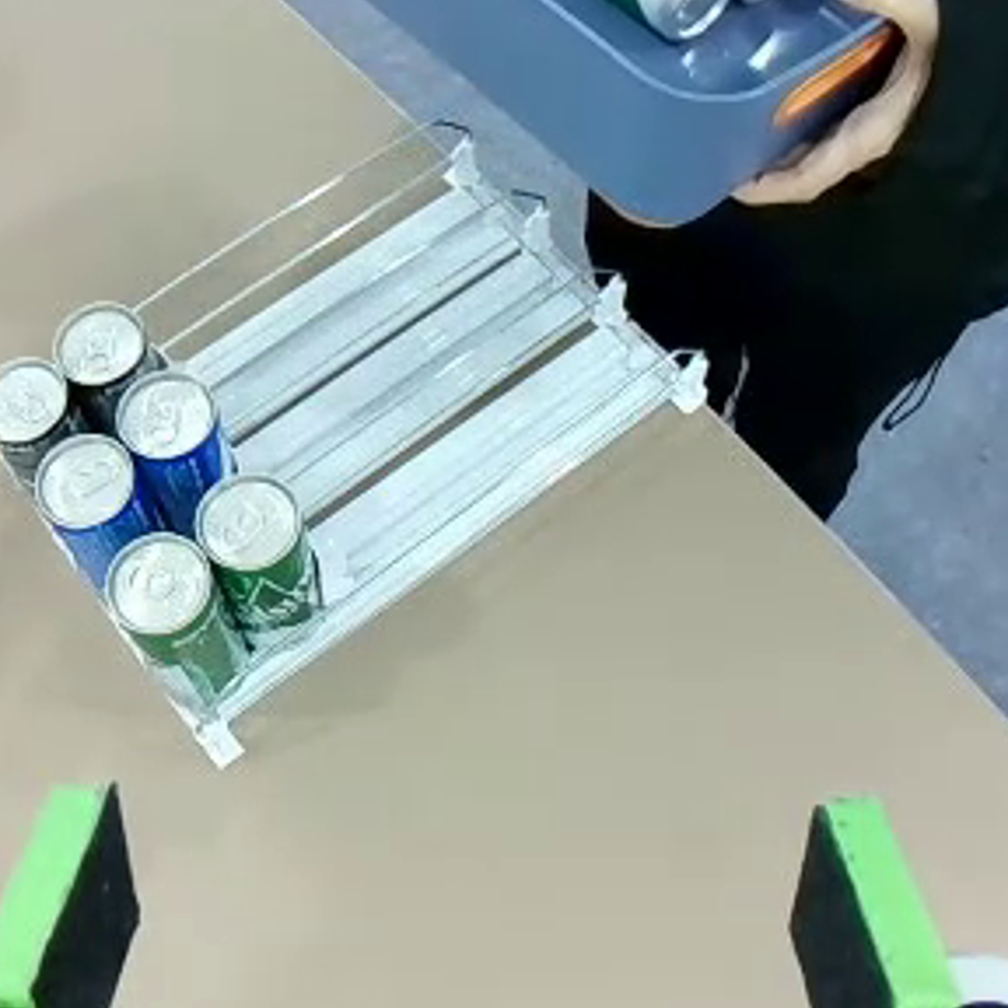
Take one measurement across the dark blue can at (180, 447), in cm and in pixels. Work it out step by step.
Physical size ≈ 4.7 cm
Endpoints: (136, 470), (217, 430)
Apparent size = √((217 - 136)² + (470 - 430)²) = 90 px
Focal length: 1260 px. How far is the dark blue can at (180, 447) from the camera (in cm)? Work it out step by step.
Distance = focal length × physical size / apparent size = 1260 × 4.7 / 90 = 65.8 cm
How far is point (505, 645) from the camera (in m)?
0.725
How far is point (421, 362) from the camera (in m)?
0.804
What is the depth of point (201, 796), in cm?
68.8
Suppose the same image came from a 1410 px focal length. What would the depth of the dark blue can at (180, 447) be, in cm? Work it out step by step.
Distance = focal length × physical size / apparent size = 1410 × 4.7 / 90 = 73.6 cm
